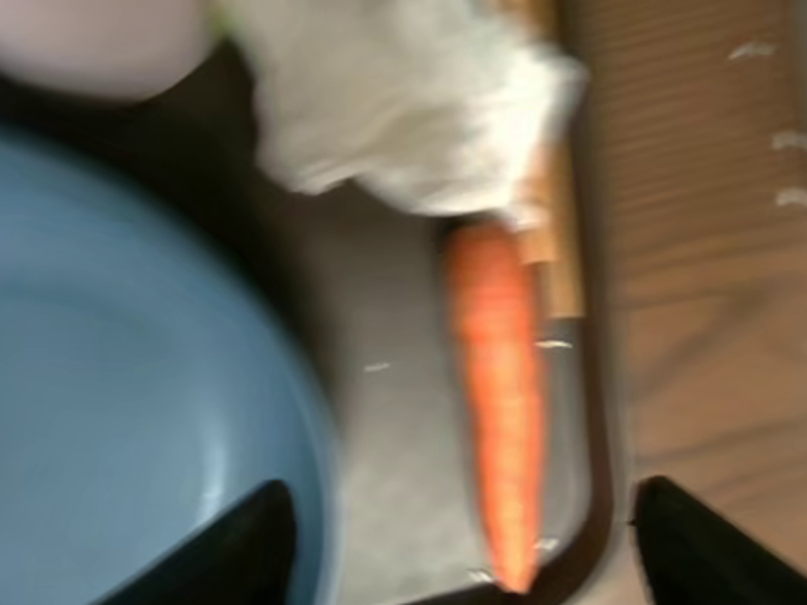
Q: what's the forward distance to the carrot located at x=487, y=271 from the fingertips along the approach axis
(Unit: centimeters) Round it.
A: 9
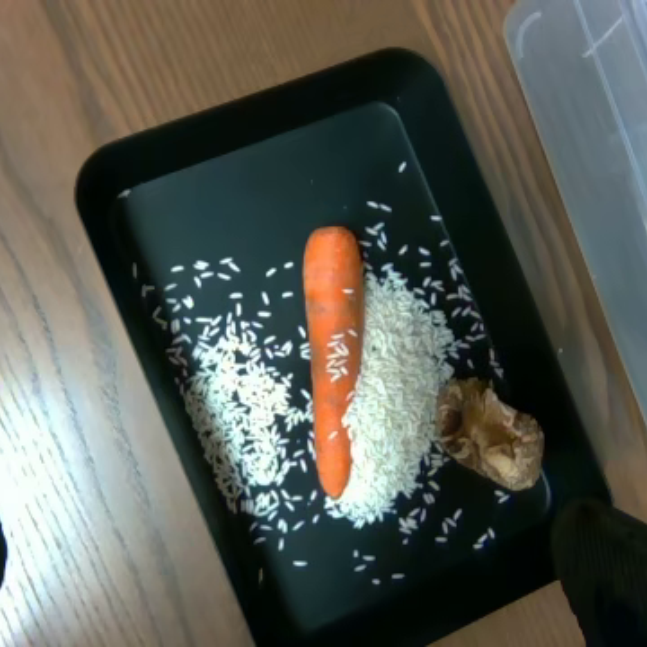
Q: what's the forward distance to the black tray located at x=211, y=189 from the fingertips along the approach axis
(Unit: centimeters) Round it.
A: 24
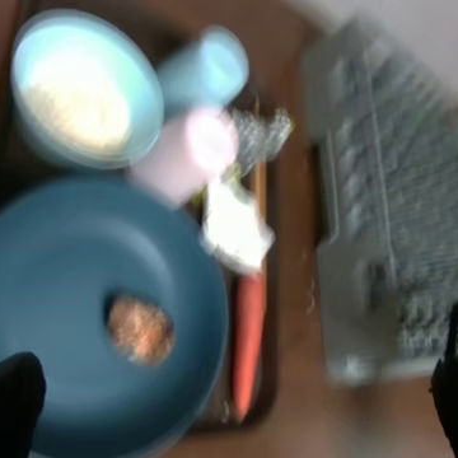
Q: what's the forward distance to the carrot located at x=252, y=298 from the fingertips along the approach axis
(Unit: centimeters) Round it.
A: 27
